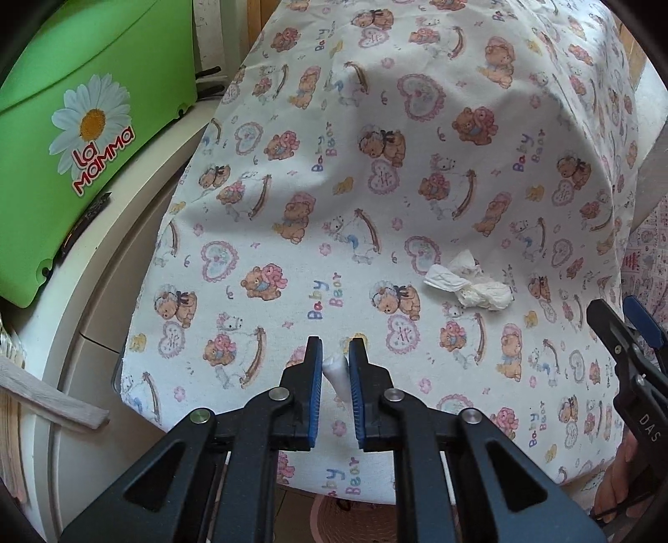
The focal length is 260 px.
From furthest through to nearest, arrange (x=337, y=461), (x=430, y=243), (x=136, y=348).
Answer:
(x=430, y=243) → (x=136, y=348) → (x=337, y=461)

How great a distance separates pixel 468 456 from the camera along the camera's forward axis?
48 mm

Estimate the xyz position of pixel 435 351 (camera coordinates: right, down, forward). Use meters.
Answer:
(0.073, 0.052, 0.166)

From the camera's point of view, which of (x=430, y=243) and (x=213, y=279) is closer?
(x=213, y=279)

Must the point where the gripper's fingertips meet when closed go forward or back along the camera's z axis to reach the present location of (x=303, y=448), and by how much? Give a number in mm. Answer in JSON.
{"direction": "back", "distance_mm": 68}

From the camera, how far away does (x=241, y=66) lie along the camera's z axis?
19.6 centimetres

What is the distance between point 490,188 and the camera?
15.9 centimetres

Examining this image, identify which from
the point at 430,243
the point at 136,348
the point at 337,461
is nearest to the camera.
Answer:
the point at 337,461

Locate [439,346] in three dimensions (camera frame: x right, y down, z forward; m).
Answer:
(0.077, 0.049, 0.168)

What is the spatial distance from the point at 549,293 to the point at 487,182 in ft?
0.478

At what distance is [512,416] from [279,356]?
7.21 inches

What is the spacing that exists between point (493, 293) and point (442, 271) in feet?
0.156

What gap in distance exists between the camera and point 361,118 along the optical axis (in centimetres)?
16.0

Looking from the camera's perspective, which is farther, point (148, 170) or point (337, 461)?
point (148, 170)

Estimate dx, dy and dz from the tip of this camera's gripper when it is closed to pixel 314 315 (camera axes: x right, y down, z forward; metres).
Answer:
(-0.012, -0.009, 0.044)

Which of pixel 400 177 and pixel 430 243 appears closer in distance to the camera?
pixel 400 177

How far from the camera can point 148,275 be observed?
0.566 feet

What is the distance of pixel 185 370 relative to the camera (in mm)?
147

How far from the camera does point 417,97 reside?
0.136 metres

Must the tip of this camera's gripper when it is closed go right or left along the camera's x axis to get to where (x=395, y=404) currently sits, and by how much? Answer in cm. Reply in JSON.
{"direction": "right", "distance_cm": 1.9}

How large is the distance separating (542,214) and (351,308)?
0.187m

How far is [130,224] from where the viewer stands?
206mm

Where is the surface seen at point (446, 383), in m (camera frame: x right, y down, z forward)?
(0.080, 0.073, 0.156)

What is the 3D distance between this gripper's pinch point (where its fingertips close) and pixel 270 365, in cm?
5.2

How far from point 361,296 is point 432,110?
144 mm

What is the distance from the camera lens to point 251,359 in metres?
0.157

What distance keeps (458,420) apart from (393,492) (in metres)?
0.109
